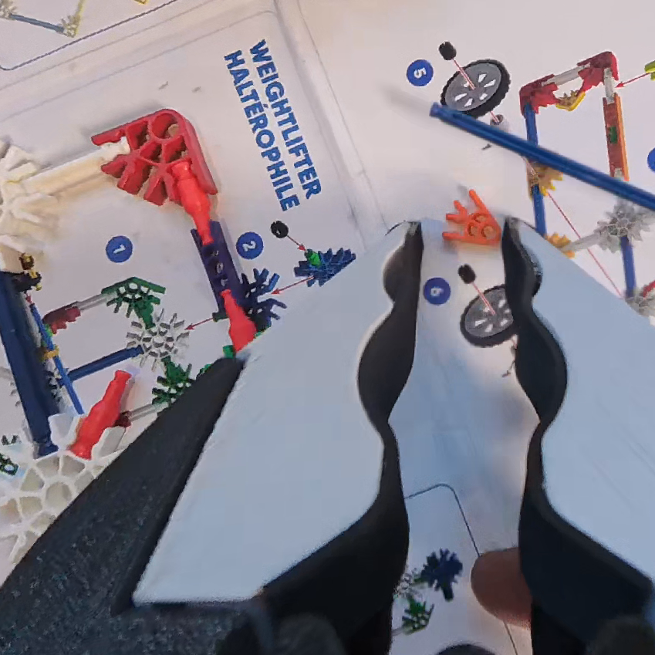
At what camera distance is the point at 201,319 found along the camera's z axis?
0.17m

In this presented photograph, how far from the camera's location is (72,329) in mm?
178

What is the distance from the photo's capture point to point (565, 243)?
0.14 metres

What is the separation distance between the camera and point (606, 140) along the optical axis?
0.14 meters

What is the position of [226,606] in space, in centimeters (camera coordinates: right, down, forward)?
(-0.9, 2.8, 6.8)

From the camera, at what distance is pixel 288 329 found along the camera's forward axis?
0.344 feet

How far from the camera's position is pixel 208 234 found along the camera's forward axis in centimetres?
16.3

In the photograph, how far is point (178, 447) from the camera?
87 millimetres

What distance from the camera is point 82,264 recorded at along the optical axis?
178 mm

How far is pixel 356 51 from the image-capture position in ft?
0.52
